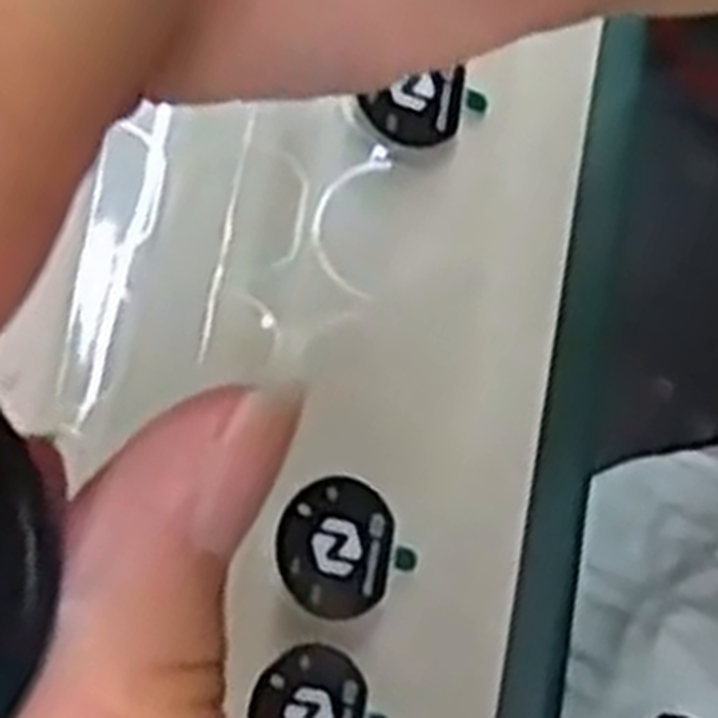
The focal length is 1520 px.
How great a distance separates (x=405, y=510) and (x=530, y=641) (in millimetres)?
34

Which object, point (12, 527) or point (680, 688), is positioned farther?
point (680, 688)

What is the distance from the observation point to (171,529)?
0.317ft

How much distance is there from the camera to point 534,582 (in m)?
0.281

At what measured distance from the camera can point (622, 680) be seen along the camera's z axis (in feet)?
1.203

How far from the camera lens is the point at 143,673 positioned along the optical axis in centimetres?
9.5

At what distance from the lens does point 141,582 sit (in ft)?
0.314

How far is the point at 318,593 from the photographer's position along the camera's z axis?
0.265 m

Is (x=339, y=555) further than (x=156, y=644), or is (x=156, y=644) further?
(x=339, y=555)

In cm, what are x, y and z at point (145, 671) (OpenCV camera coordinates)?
(-1.3, 2.0, 9.6)

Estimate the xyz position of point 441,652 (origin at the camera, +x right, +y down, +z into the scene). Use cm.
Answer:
(1.4, 5.2, 27.4)

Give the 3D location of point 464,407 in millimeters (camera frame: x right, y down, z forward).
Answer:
(19, 9, 275)

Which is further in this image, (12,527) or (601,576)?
(601,576)

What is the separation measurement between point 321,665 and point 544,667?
4.4 centimetres

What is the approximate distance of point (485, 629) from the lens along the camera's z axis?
0.907 feet

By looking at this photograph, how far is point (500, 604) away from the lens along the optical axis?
0.277 meters

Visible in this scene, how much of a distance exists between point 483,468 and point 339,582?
0.034m

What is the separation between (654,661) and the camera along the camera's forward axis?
364mm

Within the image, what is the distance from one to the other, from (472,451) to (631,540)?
14.4cm

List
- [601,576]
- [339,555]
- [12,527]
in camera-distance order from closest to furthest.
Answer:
1. [12,527]
2. [339,555]
3. [601,576]

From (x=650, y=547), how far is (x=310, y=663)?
164 millimetres

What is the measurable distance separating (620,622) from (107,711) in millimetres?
302

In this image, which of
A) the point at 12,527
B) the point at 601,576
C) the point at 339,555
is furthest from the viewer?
the point at 601,576
